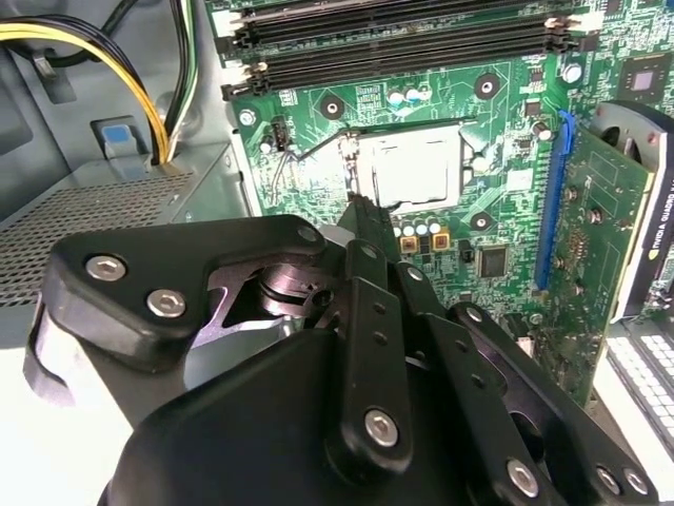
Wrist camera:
From where this photo was taken, how far away is the spot at column 625, row 112?
[A] 4.3in
[B] 6.4in
-> [B] 6.4in
From where this photo was taken, how far away is the spot at column 75, row 334?
[A] 2.7in
[B] 5.5in
[C] 1.9in
[D] 3.9in
-> [A] 2.7in
From where this photo was taken, how far away is the spot at column 498, row 164?
[A] 8.7in
[B] 16.5in
-> [A] 8.7in
From where this photo was taken, how far away is the spot at column 157, row 194?
[A] 4.1in
[B] 21.5in
[C] 7.1in
[D] 12.4in
-> [C] 7.1in
From where this photo was taken, how far away is the spot at column 187, row 342?
[A] 5.4in
[B] 10.3in
[C] 1.5in
[D] 2.8in
-> [D] 2.8in
From where this photo was taken, how far away is the spot at column 451, row 342?
[A] 15.1in
[B] 7.5in
[C] 3.7in
-> [C] 3.7in
Find the distance between the spot at column 284, row 225 and the camera.
[A] 4.4in
[B] 9.7in
-> [A] 4.4in
In the actual world, the spot at column 498, row 164 is how far from the spot at column 75, row 334?
[A] 8.2in
[B] 5.5in
[C] 12.1in
-> [A] 8.2in
